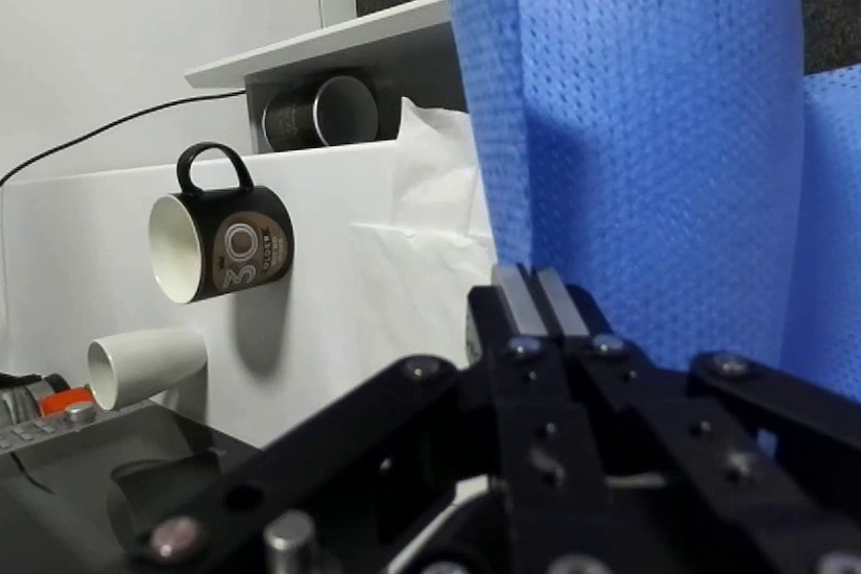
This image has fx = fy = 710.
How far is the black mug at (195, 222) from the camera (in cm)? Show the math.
True size ≈ 11.2 cm
Endpoints: (149, 234), (281, 201)
Size in the image = √((281 − 149)² + (234 − 201)²) = 136 px
Depth = focal length × true size / size in the image = 710 × 11.2 / 136 = 58.5 cm
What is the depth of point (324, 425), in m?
0.107
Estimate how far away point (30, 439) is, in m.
0.734
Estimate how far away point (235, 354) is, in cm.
69.9
